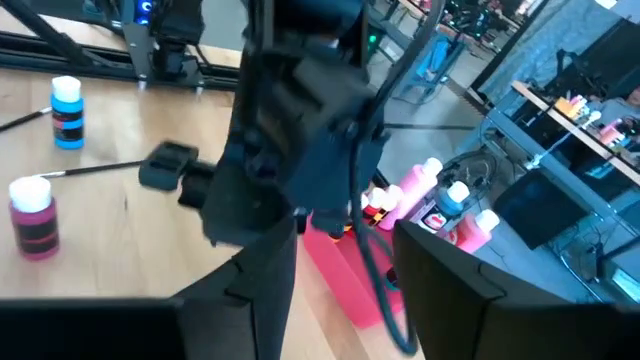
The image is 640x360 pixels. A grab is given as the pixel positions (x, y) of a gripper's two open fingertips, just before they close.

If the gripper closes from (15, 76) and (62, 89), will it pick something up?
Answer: No

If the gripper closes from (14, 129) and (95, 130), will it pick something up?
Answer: No

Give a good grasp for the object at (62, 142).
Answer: [[29, 101], [102, 104]]

